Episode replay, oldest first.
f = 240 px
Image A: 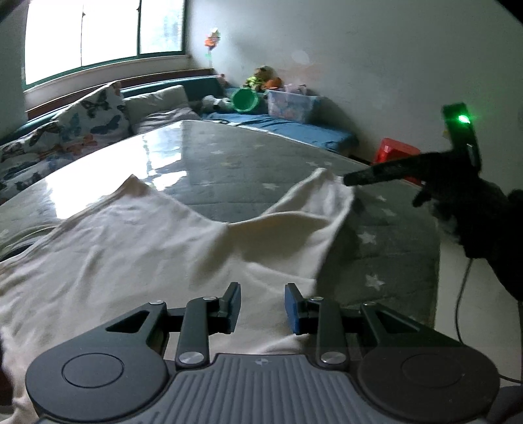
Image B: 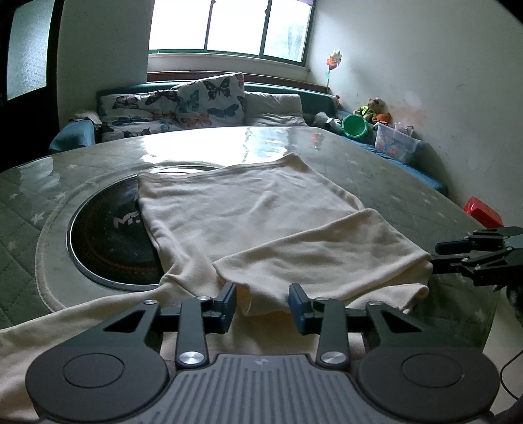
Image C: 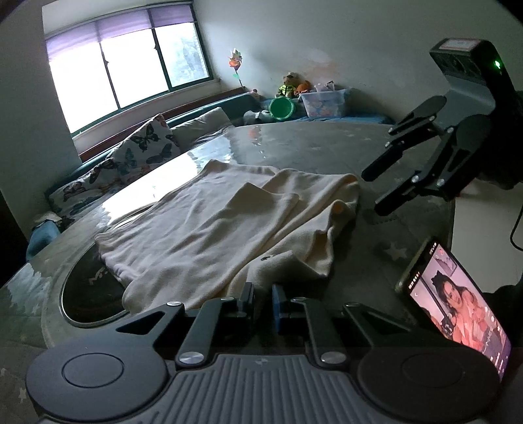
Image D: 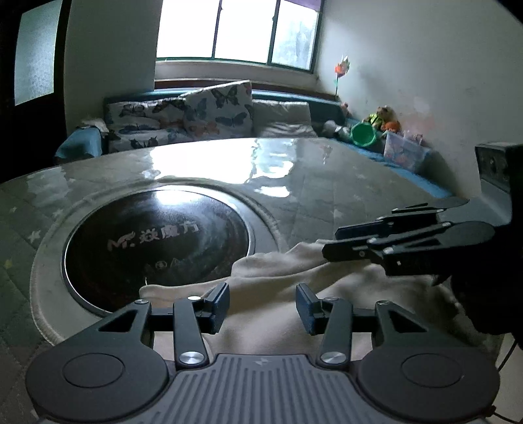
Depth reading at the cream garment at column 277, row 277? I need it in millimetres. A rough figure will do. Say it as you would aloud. Two hundred eleven millimetres
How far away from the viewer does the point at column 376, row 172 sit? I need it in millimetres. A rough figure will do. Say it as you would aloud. Five hundred sixty-four millimetres
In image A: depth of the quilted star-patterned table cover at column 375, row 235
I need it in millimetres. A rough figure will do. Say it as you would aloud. Two hundred eighty millimetres
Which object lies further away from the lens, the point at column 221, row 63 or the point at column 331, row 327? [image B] The point at column 221, row 63
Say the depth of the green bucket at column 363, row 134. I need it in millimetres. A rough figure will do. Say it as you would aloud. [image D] Two thousand sixty-three millimetres
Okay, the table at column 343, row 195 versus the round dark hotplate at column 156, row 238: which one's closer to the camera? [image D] The round dark hotplate
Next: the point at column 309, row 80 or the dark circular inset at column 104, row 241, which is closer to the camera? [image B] The dark circular inset at column 104, row 241
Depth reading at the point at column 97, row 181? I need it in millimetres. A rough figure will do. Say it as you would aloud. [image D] Three hundred sixty-six millimetres
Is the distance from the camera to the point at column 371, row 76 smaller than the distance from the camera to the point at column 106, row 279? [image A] No
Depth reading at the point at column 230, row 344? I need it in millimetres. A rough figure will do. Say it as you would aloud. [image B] One hundred fifty millimetres
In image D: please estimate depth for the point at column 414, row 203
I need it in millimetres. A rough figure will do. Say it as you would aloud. Four hundred forty-seven millimetres
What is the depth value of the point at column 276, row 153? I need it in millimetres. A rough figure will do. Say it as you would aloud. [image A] Four hundred sixty millimetres
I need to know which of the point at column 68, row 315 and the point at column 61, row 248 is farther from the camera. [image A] The point at column 61, row 248
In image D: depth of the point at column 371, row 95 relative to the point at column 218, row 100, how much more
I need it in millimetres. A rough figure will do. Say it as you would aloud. Four hundred seventy-one millimetres
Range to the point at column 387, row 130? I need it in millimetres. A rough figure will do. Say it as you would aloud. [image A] One thousand six hundred seventy-one millimetres
